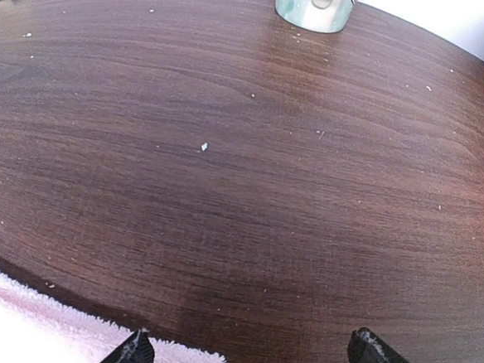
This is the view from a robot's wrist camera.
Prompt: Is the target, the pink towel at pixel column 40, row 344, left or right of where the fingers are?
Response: left

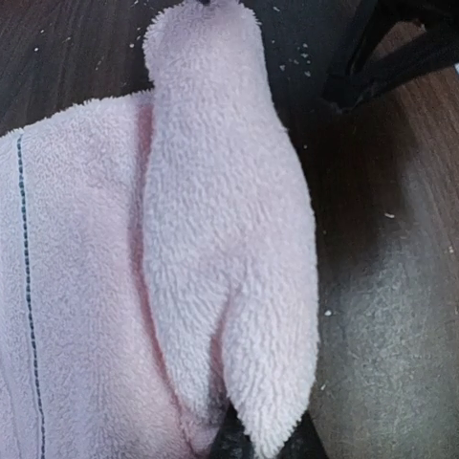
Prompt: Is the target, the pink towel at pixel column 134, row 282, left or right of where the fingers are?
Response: left

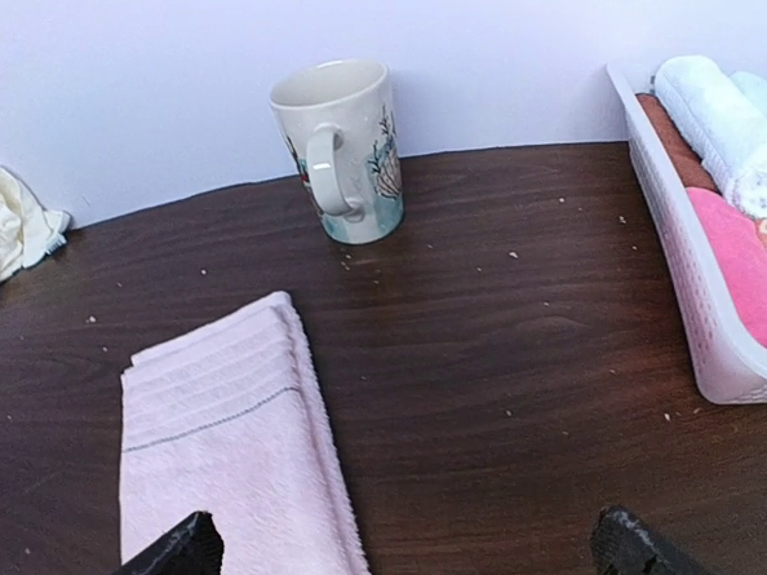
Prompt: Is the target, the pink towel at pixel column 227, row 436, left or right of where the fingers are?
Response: left

